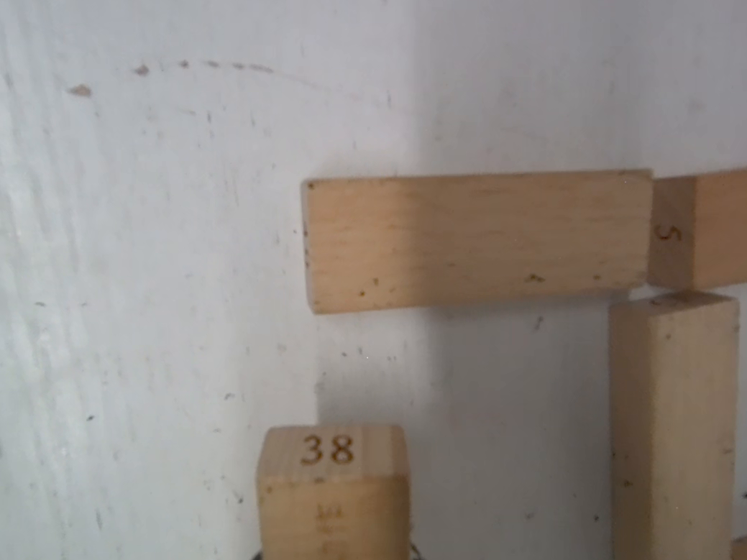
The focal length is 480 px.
length the light-tan wooden block seen at (442, 239) please
Give it in millimeters. No need to be exact. Answer in JSON.
Answer:
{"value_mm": 75}
